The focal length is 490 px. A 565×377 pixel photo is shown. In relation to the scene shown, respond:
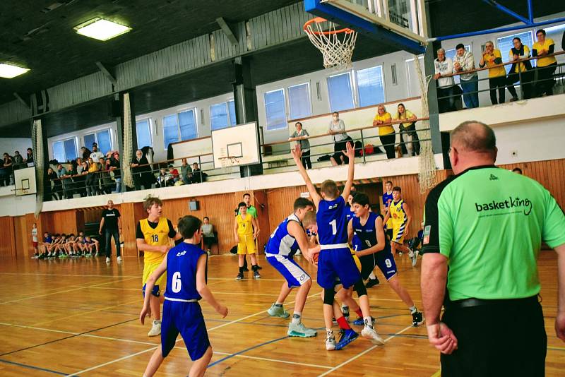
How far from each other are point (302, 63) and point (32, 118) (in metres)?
13.7

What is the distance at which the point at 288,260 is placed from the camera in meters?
6.44

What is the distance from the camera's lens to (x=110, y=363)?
5.55 meters

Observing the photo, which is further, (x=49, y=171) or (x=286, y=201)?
(x=49, y=171)

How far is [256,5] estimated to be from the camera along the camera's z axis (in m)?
15.6

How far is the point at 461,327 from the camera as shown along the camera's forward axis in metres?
2.28

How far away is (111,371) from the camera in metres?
5.26

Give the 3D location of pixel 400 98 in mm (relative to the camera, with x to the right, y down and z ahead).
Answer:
(4560, -3492, 19125)

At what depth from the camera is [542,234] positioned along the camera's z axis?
238 cm

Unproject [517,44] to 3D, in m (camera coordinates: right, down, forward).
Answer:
(6.05, -3.70, 12.70)

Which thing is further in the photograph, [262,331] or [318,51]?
[318,51]

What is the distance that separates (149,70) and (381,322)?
632 inches

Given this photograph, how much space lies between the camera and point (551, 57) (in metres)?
12.4

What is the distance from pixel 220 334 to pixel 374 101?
15183mm

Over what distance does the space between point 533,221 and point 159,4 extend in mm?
14801

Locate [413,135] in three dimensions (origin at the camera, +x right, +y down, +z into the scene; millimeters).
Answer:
(3956, -1610, 14891)

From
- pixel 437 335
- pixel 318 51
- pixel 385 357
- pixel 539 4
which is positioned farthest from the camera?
pixel 318 51

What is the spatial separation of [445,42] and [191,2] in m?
9.42

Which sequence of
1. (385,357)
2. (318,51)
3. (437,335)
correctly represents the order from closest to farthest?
(437,335) → (385,357) → (318,51)

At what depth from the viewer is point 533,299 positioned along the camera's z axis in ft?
7.57

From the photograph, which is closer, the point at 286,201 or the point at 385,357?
the point at 385,357

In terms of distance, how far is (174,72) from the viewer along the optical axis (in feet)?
61.5

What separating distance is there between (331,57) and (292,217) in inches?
190
